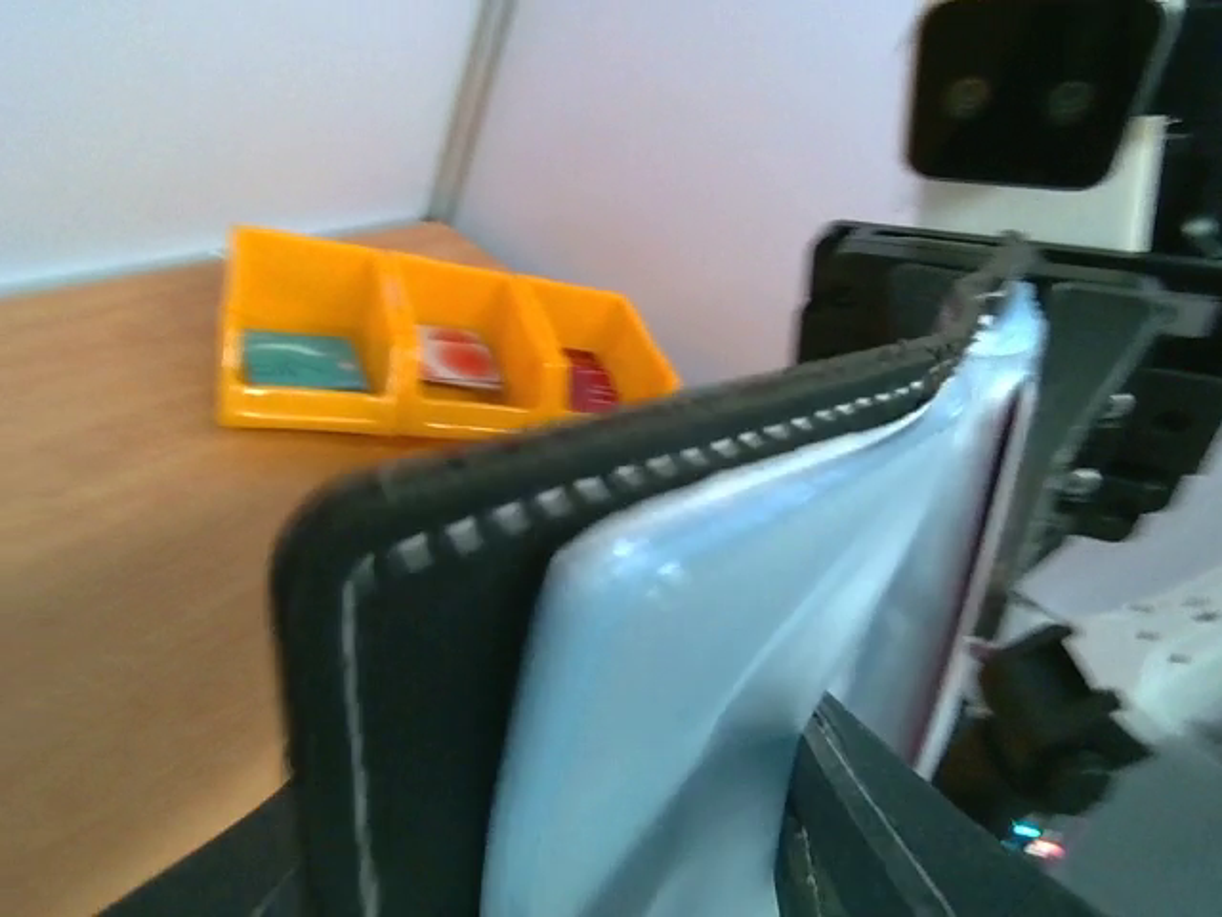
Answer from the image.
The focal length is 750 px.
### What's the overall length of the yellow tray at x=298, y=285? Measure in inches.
About 14.3 in.

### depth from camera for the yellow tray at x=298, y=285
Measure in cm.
About 61.1 cm.

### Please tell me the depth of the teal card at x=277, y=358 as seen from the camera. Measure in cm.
Looks like 57.9 cm.

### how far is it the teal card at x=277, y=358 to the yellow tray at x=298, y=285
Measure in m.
Approximately 0.071 m.

